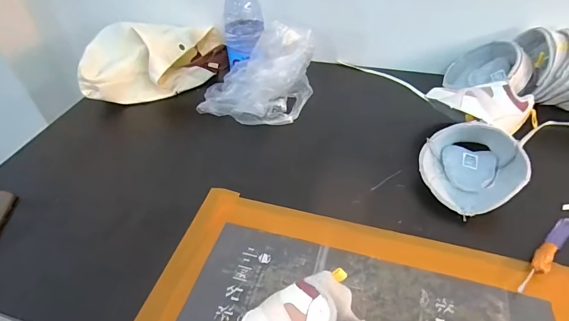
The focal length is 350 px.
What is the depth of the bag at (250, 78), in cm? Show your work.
Edge pixels: (310, 30), (228, 115)
Physical size: about 18.7 cm
Apparent size = sqrt((310 - 228)^2 + (115 - 30)^2) = 118 px
Distance from the camera = focal length * physical size / apparent size = 350 * 18.7 / 118 = 55.5 cm
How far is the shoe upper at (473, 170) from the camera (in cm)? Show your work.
Edge pixels: (434, 196), (513, 137)
Physical size: about 12.5 cm
Apparent size = sqrt((513 - 434)^2 + (196 - 137)^2) = 99 px
Distance from the camera = focal length * physical size / apparent size = 350 * 12.5 / 99 = 44.2 cm
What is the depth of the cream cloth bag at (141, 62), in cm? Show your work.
Edge pixels: (80, 59), (217, 67)
Physical size: about 25.8 cm
Apparent size = sqrt((217 - 80)^2 + (67 - 59)^2) = 137 px
Distance from the camera = focal length * physical size / apparent size = 350 * 25.8 / 137 = 65.9 cm
